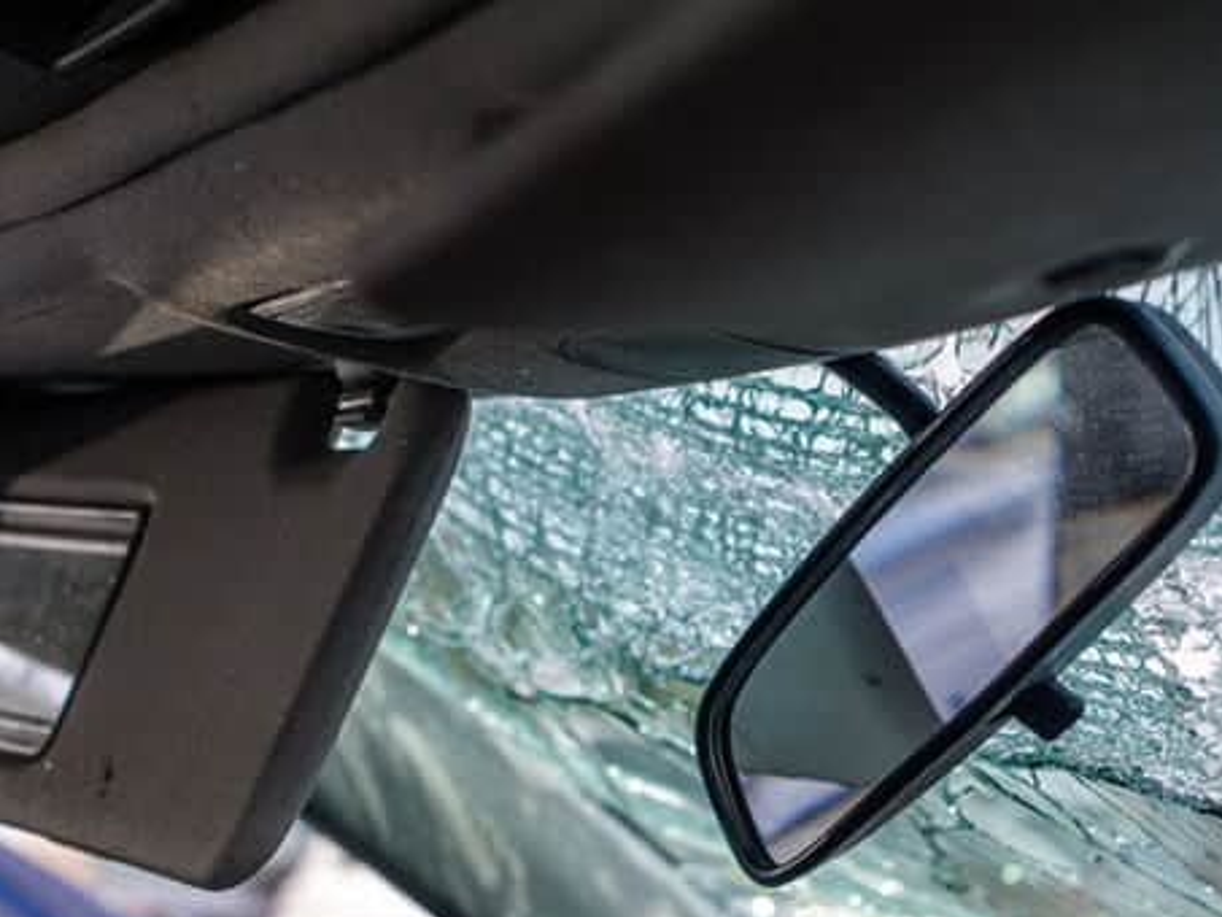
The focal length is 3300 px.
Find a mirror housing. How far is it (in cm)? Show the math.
Location: (967, 581)
Endpoints: (724, 829), (1193, 343)
Span in pixels = √((1193 − 724)² + (829 − 343)²) = 675 px
Actual span ≈ 21.5 cm
Distance = focal length × actual span ÷ span in pixels = 3300 × 21.5 ÷ 675 = 105.1 cm
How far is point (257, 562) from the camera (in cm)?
113.5
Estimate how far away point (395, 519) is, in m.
1.089
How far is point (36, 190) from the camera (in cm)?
103.9
